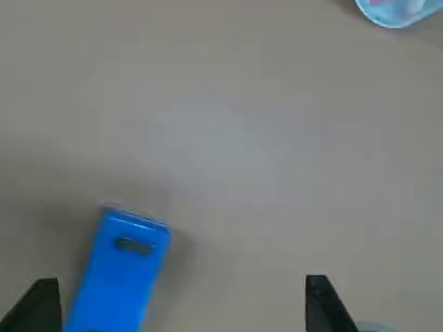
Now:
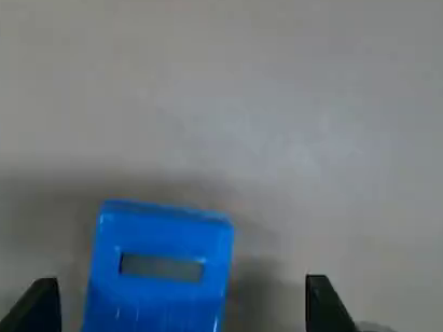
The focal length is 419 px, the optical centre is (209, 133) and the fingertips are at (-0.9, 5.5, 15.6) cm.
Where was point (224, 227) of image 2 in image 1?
[165, 232]
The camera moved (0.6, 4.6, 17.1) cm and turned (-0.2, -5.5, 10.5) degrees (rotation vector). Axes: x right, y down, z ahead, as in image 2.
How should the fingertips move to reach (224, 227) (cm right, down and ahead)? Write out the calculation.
Same point in image 1: (165, 232)
Lens distortion: small, but there's too little parallax to triangulate reliably
Depth ≈ 15.3 cm
Right of the camera = (x − centre x) × depth / focal length = (224 − 209) × 15.3 / 419 = 0.5 cm
Down from the camera = (y − centre y) × depth / focal length = (227 − 133) × 15.3 / 419 = 3.4 cm
Offset = (right, down, depth) − fingertips = (0.5, 3.4, 15.3) − (-0.9, 5.5, 15.6) = (1.4, -2.1, -0.3) cm
Between the fingers? no
